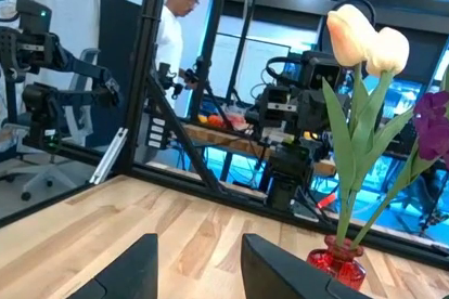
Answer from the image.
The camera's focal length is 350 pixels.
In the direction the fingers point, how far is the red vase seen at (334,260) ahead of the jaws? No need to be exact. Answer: Roughly 18 cm
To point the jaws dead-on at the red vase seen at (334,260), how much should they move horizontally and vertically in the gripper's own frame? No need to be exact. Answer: Right by 13 cm, down by 12 cm
